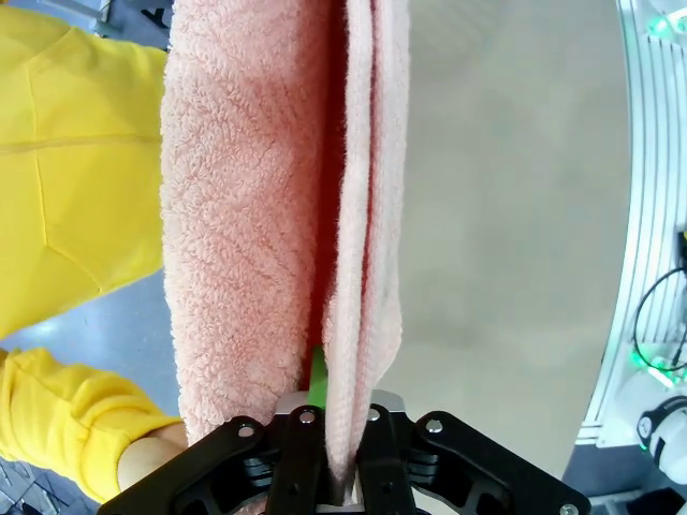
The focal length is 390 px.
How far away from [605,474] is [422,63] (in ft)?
7.072

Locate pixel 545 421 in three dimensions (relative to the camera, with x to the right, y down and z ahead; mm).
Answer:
(312, 243, 511)

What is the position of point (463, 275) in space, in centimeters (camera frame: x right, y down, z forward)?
(15.7, 1.5, 49.4)

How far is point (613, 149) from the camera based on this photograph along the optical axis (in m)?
0.421

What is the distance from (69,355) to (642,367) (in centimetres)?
253.6

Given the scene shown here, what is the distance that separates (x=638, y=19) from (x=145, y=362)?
2181 millimetres

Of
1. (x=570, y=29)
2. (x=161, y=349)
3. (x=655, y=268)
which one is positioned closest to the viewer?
(x=570, y=29)

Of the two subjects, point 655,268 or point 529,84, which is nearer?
point 529,84

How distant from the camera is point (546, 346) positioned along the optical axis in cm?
49.0

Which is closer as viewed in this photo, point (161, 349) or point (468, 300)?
point (468, 300)

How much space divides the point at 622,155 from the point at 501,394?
381 mm

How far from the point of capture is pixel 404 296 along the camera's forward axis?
0.513 meters

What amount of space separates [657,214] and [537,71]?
381 millimetres

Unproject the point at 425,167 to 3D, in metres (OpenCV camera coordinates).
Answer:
(0.104, -0.121, 0.476)

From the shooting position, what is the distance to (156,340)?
166.8 cm

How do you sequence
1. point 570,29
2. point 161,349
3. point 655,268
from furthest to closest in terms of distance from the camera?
point 161,349
point 655,268
point 570,29

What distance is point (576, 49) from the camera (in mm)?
403

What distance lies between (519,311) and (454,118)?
269 mm

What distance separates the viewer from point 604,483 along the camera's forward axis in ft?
4.961

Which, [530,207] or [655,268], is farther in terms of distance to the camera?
[655,268]

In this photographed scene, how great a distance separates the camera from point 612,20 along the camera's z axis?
1.244 ft

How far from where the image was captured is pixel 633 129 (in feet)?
1.725

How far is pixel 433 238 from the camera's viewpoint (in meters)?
0.491
